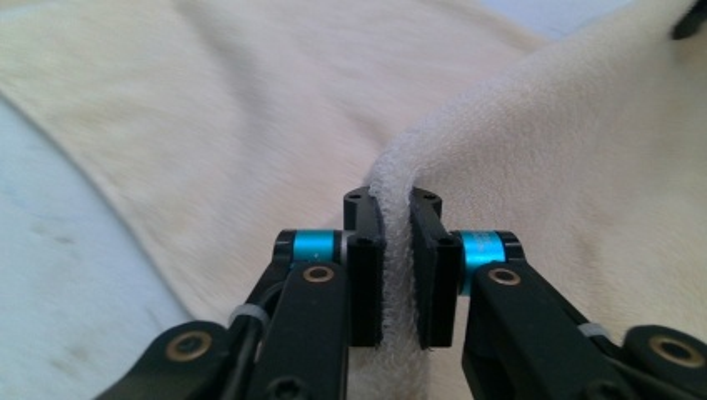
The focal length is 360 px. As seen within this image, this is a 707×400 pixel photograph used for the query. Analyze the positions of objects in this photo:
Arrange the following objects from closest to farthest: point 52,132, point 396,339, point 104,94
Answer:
point 396,339 < point 52,132 < point 104,94

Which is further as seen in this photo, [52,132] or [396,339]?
[52,132]

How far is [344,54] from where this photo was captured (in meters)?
0.274

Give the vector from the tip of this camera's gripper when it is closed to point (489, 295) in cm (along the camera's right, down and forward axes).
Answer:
(1.5, 1.0, -4.9)

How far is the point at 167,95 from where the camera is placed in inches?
8.83

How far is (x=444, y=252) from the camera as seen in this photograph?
0.077m

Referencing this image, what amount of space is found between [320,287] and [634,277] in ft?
0.616

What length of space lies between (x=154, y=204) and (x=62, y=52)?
0.149 meters

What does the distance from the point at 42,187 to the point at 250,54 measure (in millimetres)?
151

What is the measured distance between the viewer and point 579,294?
172 millimetres

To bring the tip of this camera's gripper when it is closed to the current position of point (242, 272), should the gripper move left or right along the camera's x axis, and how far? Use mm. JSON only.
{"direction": "left", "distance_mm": 60}

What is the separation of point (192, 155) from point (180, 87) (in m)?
0.061

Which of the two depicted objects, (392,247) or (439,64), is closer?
(392,247)

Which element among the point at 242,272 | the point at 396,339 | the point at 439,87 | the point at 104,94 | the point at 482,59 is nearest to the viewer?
the point at 396,339

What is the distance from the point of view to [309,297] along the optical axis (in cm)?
6.3

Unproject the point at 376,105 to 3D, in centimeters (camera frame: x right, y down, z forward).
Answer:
(1.5, -6.3, 24.3)

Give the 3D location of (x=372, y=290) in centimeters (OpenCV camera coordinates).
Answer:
(0.4, 2.0, 8.0)

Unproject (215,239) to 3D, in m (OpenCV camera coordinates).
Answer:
(-0.065, 0.019, 0.172)

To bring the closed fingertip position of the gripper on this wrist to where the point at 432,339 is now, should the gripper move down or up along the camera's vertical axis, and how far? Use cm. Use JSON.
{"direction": "down", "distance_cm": 2.4}

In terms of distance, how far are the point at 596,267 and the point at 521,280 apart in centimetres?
14.6

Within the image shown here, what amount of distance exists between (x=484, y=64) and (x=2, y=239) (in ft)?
1.044

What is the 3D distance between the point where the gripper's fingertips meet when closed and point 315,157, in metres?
0.106

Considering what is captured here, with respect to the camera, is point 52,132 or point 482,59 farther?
point 482,59

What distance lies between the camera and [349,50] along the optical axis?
0.277 metres

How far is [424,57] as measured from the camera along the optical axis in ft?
0.932

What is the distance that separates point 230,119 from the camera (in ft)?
0.719

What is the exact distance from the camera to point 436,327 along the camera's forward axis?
8.1 centimetres
